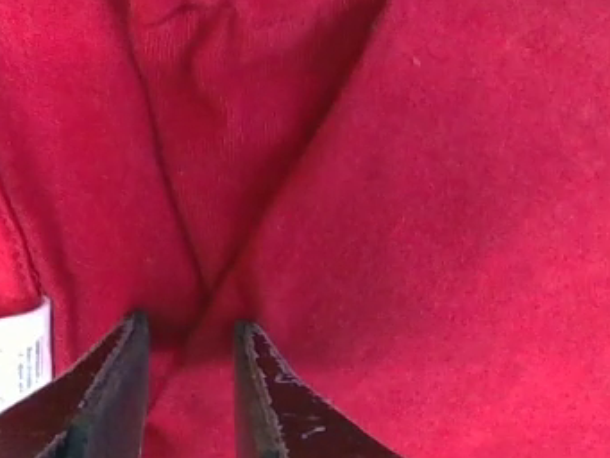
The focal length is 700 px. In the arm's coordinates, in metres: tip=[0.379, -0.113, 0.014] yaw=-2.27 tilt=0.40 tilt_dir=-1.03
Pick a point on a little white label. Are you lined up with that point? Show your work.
Little white label: at (8, 353)
Spot straight below the gripper: (189, 334)
Gap right in the picture ≈ -0.037 m
Gap up in the picture ≈ 0.002 m
Picture right, in the arm's axes = (cos(yaw), sin(yaw)) = (cos(-2.27), sin(-2.27)) = (-0.644, -0.765)
Picture up, in the arm's axes = (-sin(yaw), cos(yaw)) = (0.765, -0.644)
Move = gap right · picture right + gap up · picture up = -0.037 · (-0.644, -0.765) + 0.002 · (0.765, -0.644) = (0.025, 0.027) m
Goal = tip + move = (0.379, -0.113) + (0.025, 0.027) = (0.404, -0.086) m
Distance to move = √(0.025² + 0.027²) = 0.037 m
Lined up (within 0.02 m)? 0.037 ≥ 0.02, so no
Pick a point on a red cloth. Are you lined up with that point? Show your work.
Red cloth: at (417, 93)
Spot straight below the gripper: (189, 334)
Gap right in the picture ≈ 0.039 m
Gap up in the picture ≈ 0.053 m
Picture right, in the arm's axes = (cos(yaw), sin(yaw)) = (cos(-2.27), sin(-2.27)) = (-0.644, -0.765)
Picture up, in the arm's axes = (-sin(yaw), cos(yaw)) = (0.765, -0.644)
Move = gap right · picture right + gap up · picture up = 0.039 · (-0.644, -0.765) + 0.053 · (0.765, -0.644) = (0.015, -0.064) m
Goal = tip + move = (0.379, -0.113) + (0.015, -0.064) = (0.394, -0.177) m
Distance to move = √(0.015² + (-0.064)²) = 0.066 m
Lined up (within 0.02 m)? 0.066 ≥ 0.02, so no
